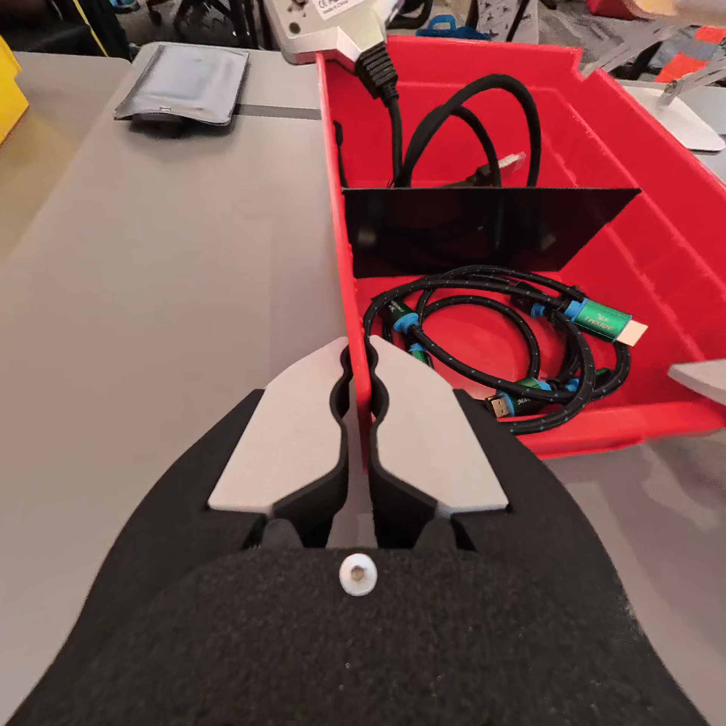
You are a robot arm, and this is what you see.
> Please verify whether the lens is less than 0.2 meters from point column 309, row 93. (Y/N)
N
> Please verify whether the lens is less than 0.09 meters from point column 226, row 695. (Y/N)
Y
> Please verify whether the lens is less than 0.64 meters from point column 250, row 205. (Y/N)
Y
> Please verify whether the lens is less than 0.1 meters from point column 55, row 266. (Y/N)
N
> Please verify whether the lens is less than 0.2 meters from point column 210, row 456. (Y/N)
Y
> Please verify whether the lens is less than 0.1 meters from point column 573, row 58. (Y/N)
N
